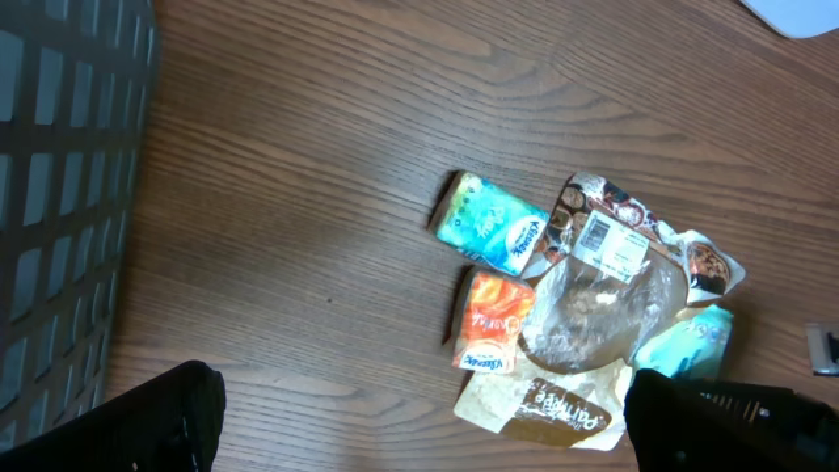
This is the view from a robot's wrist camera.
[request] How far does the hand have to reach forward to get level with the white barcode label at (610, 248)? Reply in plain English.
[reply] Along the gripper's pointing direction, the white barcode label at (610, 248) lies ahead of the fingertips by 0.223 metres.
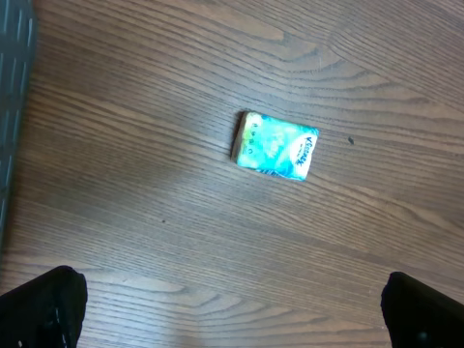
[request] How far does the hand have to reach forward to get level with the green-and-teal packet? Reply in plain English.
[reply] Along the gripper's pointing direction, the green-and-teal packet lies ahead of the fingertips by 0.210 metres.
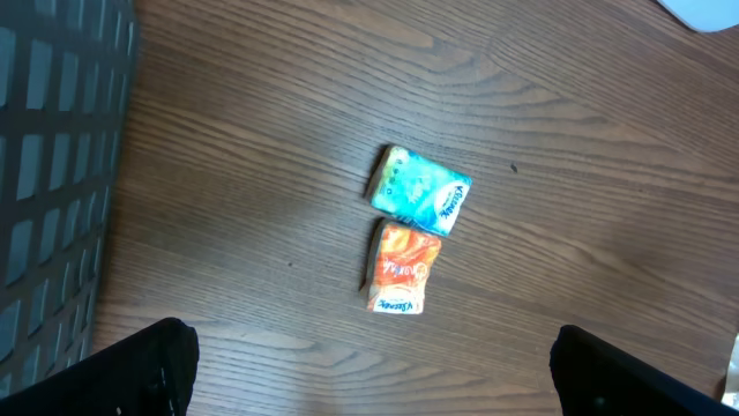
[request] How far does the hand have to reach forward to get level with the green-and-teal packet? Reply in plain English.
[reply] Along the gripper's pointing direction, the green-and-teal packet lies ahead of the fingertips by 0.206 metres.
